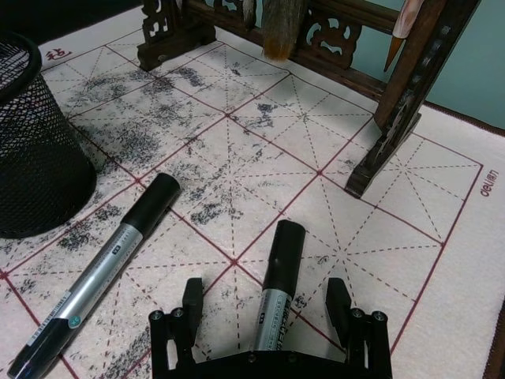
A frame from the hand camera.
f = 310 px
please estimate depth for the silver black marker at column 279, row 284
176 mm
